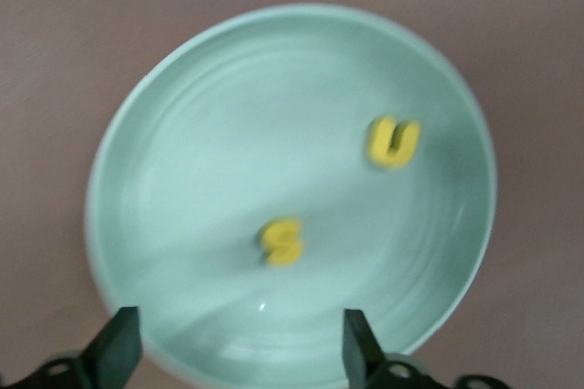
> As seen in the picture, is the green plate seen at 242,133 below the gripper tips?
No.
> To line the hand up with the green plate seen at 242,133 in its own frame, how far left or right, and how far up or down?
Left 0.3cm; up 7.9cm.
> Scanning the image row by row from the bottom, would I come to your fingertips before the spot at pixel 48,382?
No.
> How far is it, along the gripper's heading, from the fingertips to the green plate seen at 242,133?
Roughly 3.9cm.
